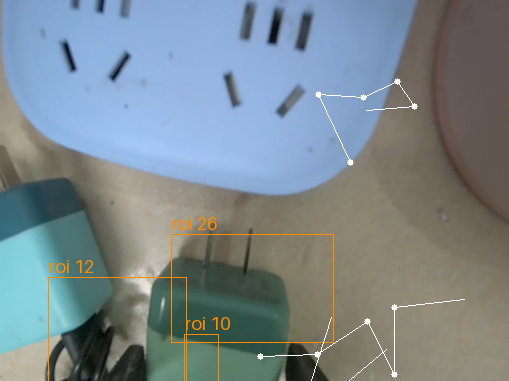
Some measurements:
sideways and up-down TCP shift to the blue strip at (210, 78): 0.00 meters left; 0.08 meters up
